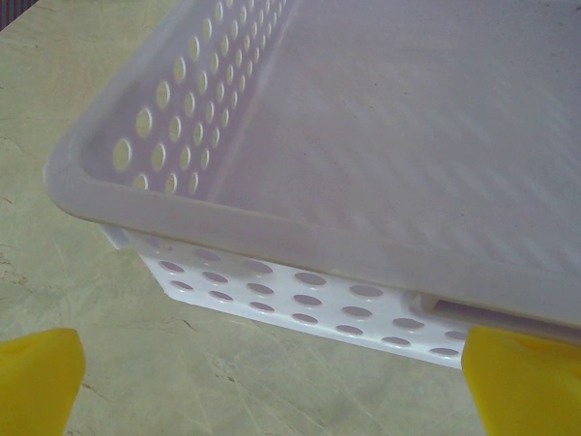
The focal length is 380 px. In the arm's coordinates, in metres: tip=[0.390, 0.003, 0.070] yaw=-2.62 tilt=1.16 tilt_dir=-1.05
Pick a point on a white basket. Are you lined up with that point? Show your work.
White basket: pixel (369, 130)
Spot straight below the gripper: (271, 400)
Offset right in the picture ≈ 0.056 m
Offset up in the picture ≈ 0.135 m
Picture right, in the arm's axes = (cos(yaw), sin(yaw)) = (cos(-2.62), sin(-2.62)) = (-0.867, -0.498)
Picture up, in the arm's axes = (-sin(yaw), cos(yaw)) = (0.498, -0.867)
Move = offset right × picture right + offset up × picture up = 0.056 × (-0.867, -0.498) + 0.135 × (0.498, -0.867) = (0.019, -0.145) m
Goal = tip + move = (0.390, 0.003) + (0.019, -0.145) = (0.409, -0.142) m
Distance to move = √(0.019² + (-0.145)²) = 0.146 m
Lined up (within 0.02 m)? 0.146 ≥ 0.02, so no
